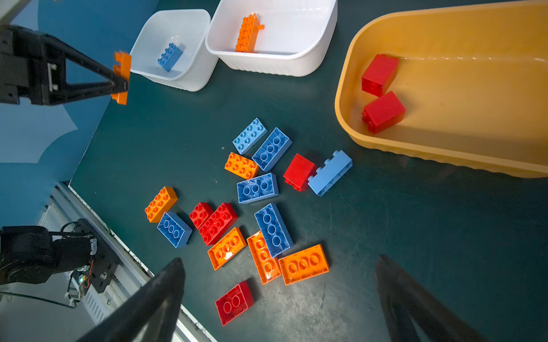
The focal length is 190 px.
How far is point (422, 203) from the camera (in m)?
0.240
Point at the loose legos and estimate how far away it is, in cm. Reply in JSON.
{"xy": [258, 189], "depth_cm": 31.0}
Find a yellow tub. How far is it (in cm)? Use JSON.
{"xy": [444, 153], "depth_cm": 19.5}
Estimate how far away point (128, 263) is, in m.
0.405
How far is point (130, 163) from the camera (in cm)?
48.5
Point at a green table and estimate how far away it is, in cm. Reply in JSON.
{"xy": [414, 237], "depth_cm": 23.5}
